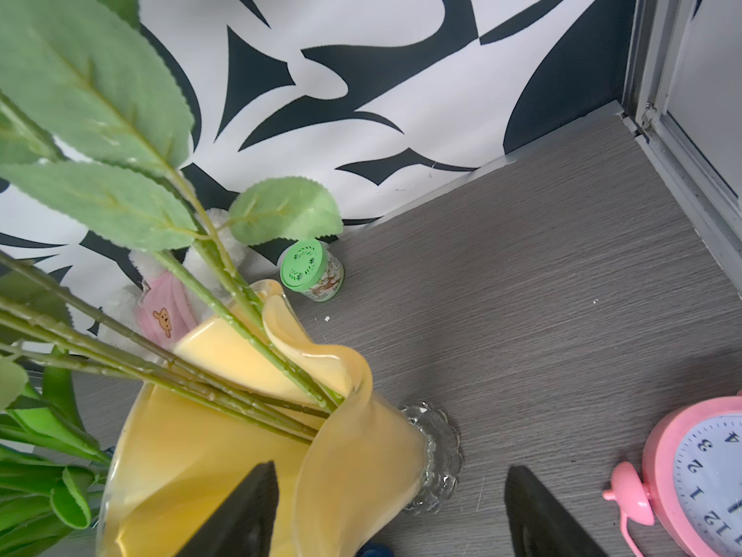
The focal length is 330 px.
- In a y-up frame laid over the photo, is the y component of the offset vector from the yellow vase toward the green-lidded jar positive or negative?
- Positive
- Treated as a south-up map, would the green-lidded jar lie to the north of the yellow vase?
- No
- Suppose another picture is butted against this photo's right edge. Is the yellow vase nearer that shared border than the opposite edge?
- No
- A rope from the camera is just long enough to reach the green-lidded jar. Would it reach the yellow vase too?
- Yes
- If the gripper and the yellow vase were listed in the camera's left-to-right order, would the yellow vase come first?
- Yes
